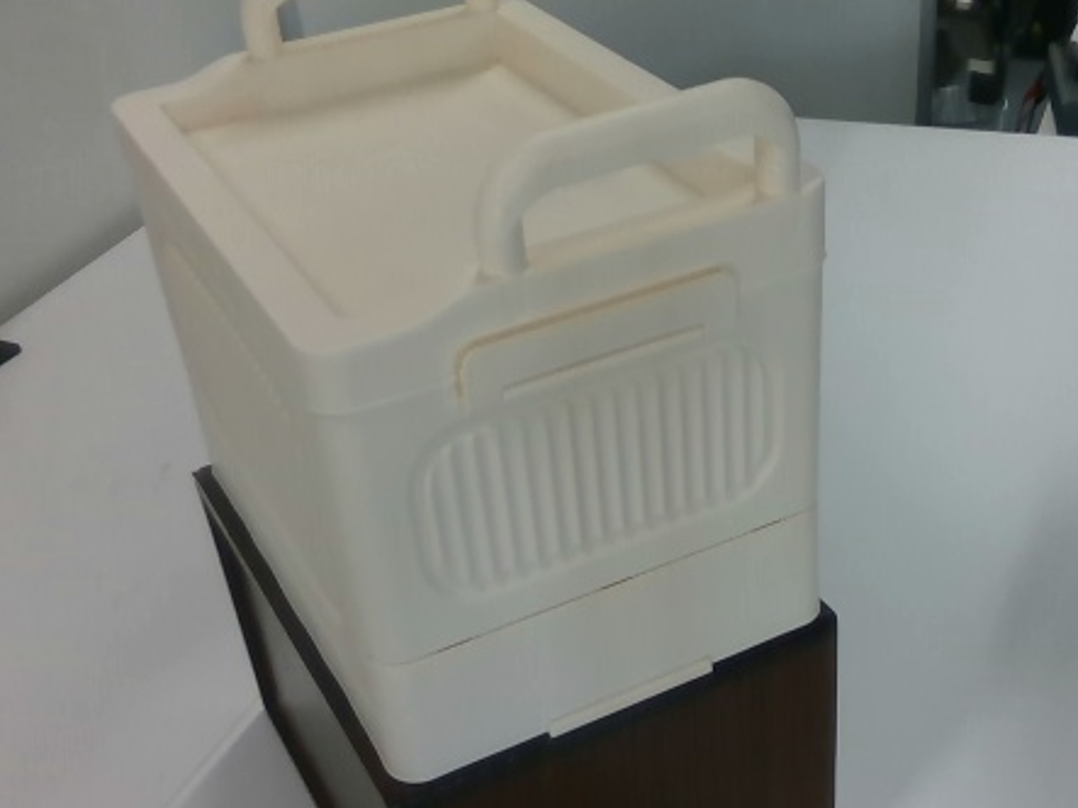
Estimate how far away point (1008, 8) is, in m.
1.018
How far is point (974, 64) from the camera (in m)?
1.058
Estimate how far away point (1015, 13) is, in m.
1.030
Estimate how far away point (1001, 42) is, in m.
1.039
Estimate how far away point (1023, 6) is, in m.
1.037
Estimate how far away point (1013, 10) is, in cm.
102.4
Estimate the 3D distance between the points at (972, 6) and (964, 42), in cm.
4.8
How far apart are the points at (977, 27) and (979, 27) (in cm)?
0.2
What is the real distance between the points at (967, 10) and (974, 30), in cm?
1.8
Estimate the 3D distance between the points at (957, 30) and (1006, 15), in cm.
3.9
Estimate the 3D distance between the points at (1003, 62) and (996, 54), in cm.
2.3
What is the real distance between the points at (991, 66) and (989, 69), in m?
0.002
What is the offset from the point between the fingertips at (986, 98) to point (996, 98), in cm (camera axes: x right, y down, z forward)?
0.4, 0.4, -1.4
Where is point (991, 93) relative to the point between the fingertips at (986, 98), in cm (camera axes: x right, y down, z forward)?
0.0, 0.1, -1.5
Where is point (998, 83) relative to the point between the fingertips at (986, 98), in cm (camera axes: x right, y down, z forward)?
0.4, -0.5, -2.0
